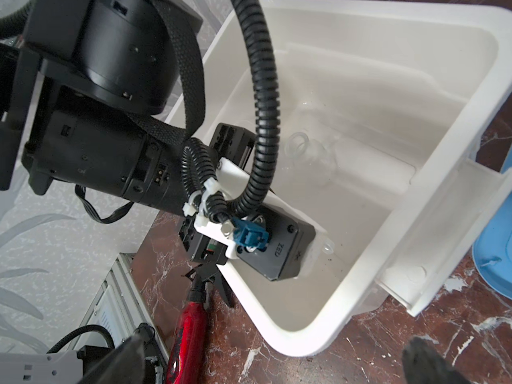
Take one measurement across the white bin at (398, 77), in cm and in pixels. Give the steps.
True size ≈ 20.5 cm
Opposite edges: (355, 313), (402, 2)
Size in pixels = √((402 - 355)² + (313 - 2)²) = 315 px
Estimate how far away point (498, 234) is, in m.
0.256
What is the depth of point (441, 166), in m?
0.149
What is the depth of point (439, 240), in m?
0.159
